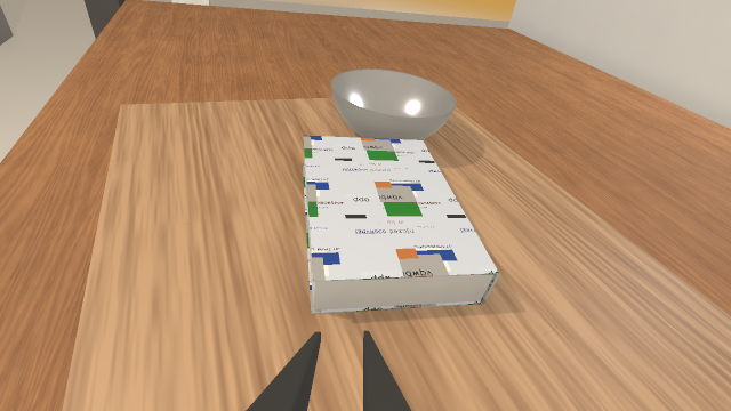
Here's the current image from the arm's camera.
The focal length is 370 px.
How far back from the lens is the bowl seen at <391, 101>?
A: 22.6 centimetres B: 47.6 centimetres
B
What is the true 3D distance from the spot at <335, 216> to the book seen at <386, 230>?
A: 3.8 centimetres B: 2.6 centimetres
A
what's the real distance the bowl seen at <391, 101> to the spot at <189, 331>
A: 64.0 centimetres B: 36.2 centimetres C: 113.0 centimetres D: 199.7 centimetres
B
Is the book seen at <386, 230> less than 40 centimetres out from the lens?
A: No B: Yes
B
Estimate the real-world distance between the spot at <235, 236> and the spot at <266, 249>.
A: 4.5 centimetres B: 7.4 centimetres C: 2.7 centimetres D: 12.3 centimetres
C
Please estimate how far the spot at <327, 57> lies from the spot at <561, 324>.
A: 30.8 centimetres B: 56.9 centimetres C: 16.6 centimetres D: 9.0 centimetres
B
